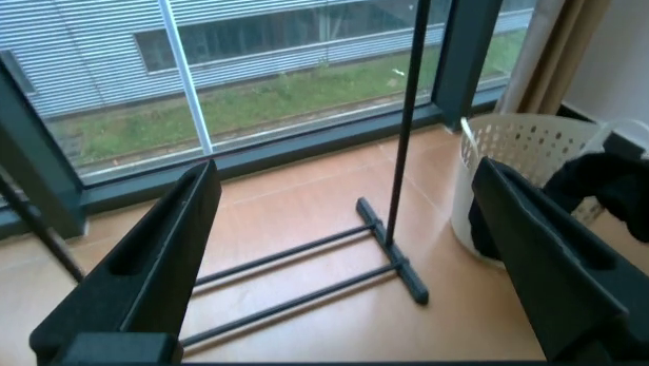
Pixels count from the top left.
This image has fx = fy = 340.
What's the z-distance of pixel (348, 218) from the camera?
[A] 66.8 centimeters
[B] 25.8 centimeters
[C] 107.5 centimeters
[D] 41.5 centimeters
[C] 107.5 centimeters
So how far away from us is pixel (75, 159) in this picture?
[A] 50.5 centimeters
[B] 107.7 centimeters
[B] 107.7 centimeters
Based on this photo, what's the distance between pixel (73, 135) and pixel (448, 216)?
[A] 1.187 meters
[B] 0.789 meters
[A] 1.187 meters
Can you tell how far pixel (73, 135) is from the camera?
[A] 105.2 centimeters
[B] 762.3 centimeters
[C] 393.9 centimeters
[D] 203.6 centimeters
[A] 105.2 centimeters
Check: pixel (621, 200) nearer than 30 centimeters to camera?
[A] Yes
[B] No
[B] No
